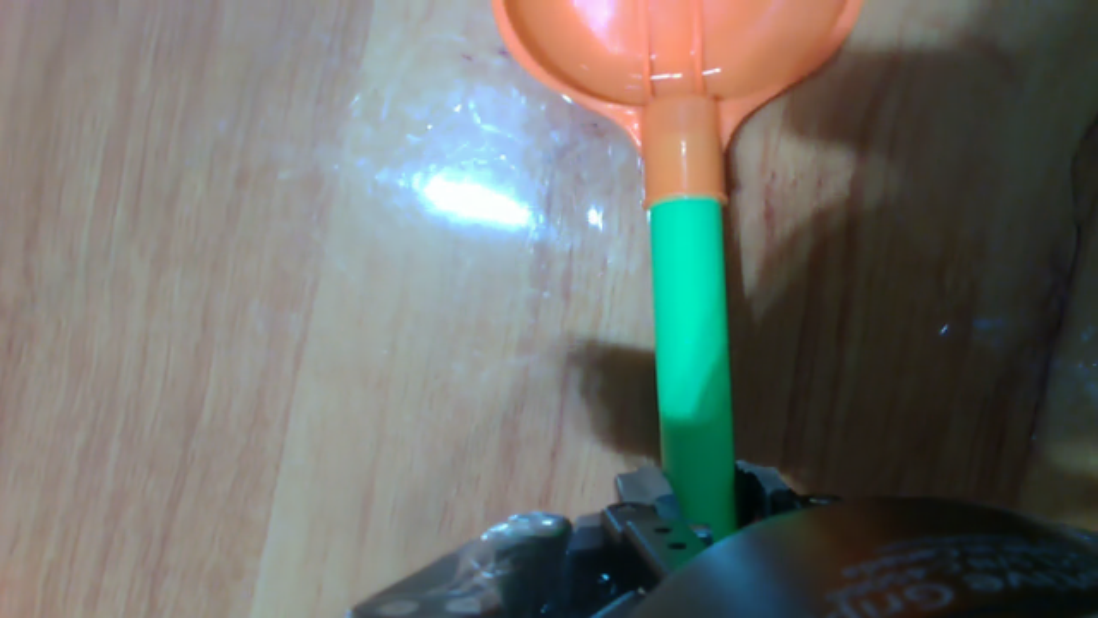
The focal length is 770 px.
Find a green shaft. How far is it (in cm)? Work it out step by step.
Location: (688, 229)
Endpoints: (658, 370), (728, 366)
Apparent size = √((728 - 658)² + (370 - 366)²) = 70 px
Physical size ≈ 1.6 cm
Depth = focal length × physical size / apparent size = 770 × 1.6 / 70 = 17.6 cm
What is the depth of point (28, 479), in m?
0.29
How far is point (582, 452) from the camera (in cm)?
26.8
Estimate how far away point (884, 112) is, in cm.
23.7
